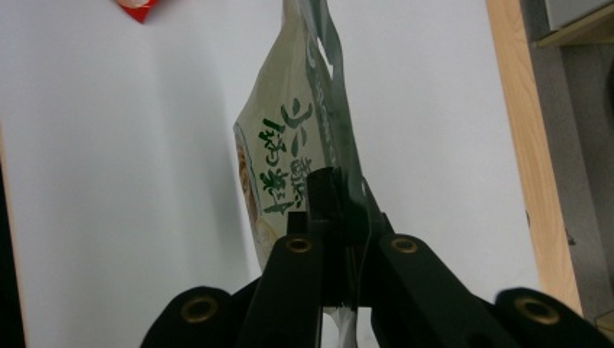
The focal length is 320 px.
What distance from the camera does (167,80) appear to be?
0.874 ft

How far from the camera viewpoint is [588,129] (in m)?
1.334

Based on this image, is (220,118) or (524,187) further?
(524,187)

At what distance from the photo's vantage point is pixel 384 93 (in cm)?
33.2

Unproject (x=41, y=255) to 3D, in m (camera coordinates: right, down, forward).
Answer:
(-0.194, 0.060, 0.229)

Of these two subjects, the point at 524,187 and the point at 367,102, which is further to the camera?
the point at 524,187

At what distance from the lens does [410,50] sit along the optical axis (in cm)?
34.7

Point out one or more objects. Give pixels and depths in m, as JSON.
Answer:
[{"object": "crinkled pale-green pouch", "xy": [297, 158], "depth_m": 0.127}]

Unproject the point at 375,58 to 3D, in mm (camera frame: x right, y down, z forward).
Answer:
(74, -121, 332)

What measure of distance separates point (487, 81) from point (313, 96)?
362 mm

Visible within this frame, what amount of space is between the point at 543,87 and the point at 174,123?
1.518 meters

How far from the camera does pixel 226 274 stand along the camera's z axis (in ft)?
0.875

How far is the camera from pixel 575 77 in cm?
134.0

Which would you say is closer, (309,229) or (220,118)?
(309,229)

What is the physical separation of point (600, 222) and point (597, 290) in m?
0.276

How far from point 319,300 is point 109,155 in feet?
0.829

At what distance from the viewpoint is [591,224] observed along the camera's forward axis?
4.226 ft

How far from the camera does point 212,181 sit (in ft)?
0.885
